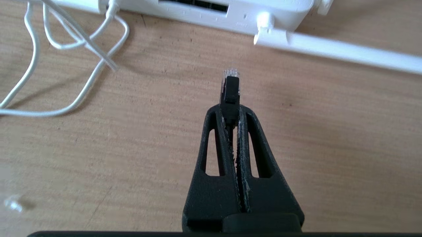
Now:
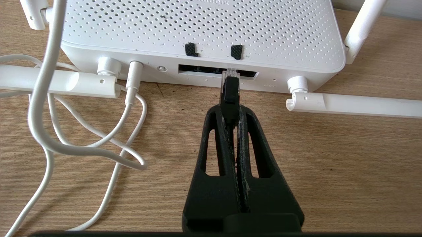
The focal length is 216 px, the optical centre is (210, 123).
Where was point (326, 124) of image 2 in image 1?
[293, 67]
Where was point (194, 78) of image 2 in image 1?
[173, 9]
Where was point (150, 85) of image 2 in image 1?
[135, 15]
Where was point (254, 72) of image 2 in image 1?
[227, 6]
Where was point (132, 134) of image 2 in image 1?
[112, 50]
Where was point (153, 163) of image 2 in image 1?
[127, 75]
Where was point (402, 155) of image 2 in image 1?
[363, 103]
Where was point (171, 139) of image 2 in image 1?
[146, 59]
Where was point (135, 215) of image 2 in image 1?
[105, 112]
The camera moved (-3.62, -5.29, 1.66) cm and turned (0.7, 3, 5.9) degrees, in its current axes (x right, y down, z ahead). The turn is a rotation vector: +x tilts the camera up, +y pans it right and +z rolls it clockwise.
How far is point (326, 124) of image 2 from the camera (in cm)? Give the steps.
Same point in image 1: (293, 67)
Lens distortion: small
With the camera's turn undone = (293, 67) rotated by (-0.7, -3, -5.9) degrees = (274, 63)
Disparity in y = 63 − 124 = -61 px
Pixels from centre = 63 − 123 = -60 px
Depth = (focal length × move down − pixels from centre × move ahead) / disparity = (216 × (-5.29) − (-60) × 1.66) / (-61) = (-1142.64 − (-99.6)) / (-61) = -1043.04 / (-61) = 17.1 cm
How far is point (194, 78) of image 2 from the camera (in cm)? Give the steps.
Same point in image 1: (173, 9)
Lens distortion: small
With the camera's turn undone = (173, 9) rotated by (-0.7, -3, -5.9) degrees = (150, 16)
Disparity in y = 16 − 78 = -62 px
Pixels from centre = 16 − 123 = -107 px
Depth = (focal length × move down − pixels from centre × move ahead) / disparity = (216 × (-5.29) − (-107) × 1.66) / (-62) = (-1142.64 − (-177.62)) / (-62) = -965.02 / (-62) = 15.6 cm
